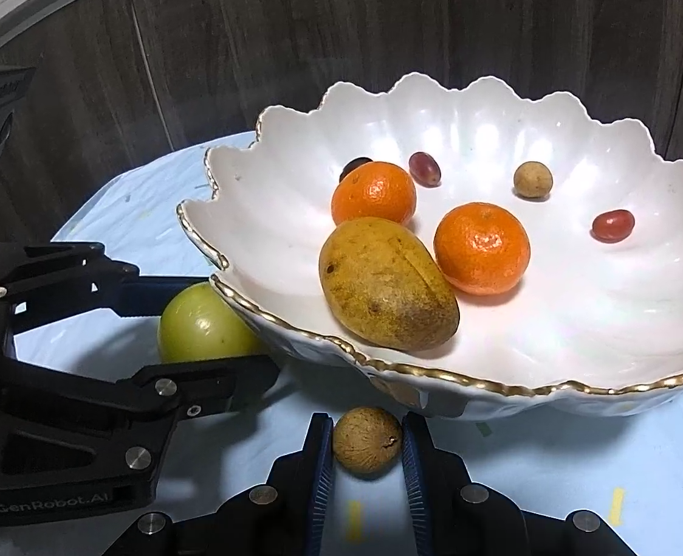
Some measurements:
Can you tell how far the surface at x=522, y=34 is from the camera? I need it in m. Around 0.369 meters.
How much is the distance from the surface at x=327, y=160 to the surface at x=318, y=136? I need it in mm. Best guess: 18 millimeters.
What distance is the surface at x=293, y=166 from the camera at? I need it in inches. Looks like 9.3 inches.
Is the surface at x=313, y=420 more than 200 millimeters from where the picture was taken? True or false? False.
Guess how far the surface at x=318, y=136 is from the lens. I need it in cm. 25.1 centimeters or so.
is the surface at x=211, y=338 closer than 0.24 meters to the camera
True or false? True.
